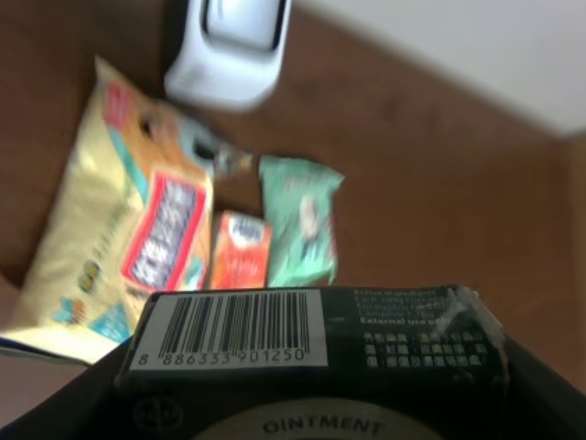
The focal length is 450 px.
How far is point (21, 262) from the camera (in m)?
0.302
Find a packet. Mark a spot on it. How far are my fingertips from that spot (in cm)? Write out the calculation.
Where the fingertips would meet: at (303, 353), depth: about 9.5 cm
Packet: at (124, 247), depth: about 30.9 cm
Ahead = object depth - fingertip depth = 30.9 - 9.5 = 21.4 cm
Right of the fingertips: about -12.5 cm
Down from the fingertips: about 0.3 cm
Straight-line distance = sqrt(ahead^2 + right^2 + down^2) = sqrt(21.4^2 + (-12.5)^2 + 0.3^2) = 24.8 cm
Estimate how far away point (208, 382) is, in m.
0.067
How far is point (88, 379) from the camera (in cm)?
7.2
